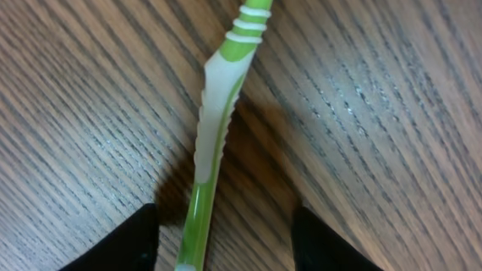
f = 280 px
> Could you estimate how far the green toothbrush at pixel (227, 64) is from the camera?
3.0 inches, roughly.
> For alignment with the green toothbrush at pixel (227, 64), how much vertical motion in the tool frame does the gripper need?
Move 2.1 inches up.
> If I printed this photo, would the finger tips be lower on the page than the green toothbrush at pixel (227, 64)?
Yes.
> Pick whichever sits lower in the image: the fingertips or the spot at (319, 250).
In the image, the spot at (319, 250) appears lower than the fingertips.
